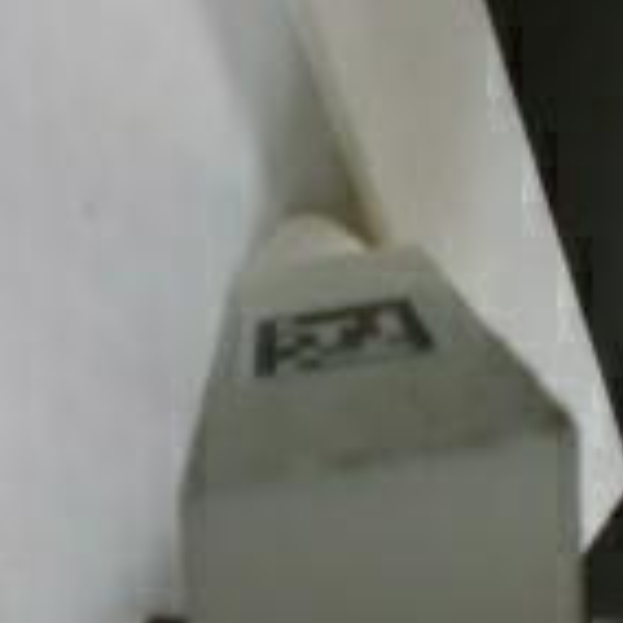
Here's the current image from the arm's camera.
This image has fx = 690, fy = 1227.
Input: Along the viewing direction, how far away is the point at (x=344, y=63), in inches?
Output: 4.7 in.
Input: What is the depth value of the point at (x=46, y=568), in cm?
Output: 14.3 cm.
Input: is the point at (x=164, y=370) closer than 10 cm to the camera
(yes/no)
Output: No.
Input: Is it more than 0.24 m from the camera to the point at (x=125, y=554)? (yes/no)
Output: No.
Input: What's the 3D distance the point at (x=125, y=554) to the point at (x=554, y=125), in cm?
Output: 10.9 cm.
